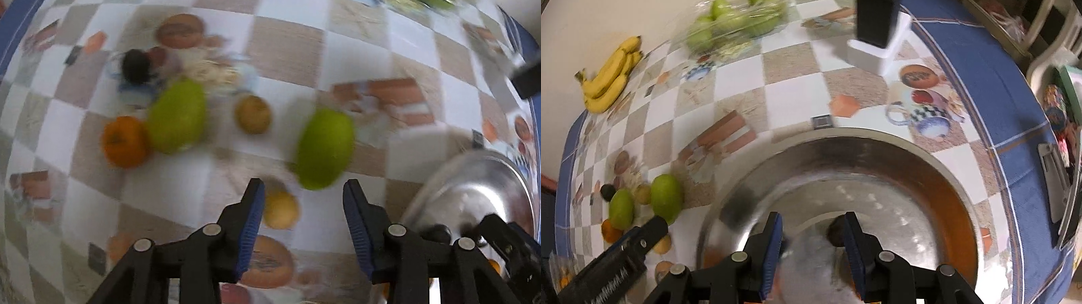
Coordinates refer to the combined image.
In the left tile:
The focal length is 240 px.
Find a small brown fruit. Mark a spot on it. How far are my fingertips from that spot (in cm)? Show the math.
Where the fingertips would meet: pixel (301, 183), depth ≈ 13.1 cm
Small brown fruit: pixel (252, 113), depth ≈ 15.2 cm
Forward = object depth - fingertip depth = 15.2 - 13.1 = 2.1 cm
Right of the fingertips ≈ -3.1 cm
Down from the fingertips ≈ -4.0 cm
Total distance = √(forward² + right² + down²) = √(2.1² + (-3.1)² + (-4.0)²) = 5.5 cm
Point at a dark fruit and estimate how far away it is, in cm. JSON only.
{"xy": [136, 67], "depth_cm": 14.8}
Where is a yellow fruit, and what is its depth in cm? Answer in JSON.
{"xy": [281, 209], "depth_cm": 13.8}
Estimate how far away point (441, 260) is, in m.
0.062
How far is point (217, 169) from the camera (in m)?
0.157
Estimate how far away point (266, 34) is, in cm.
19.6
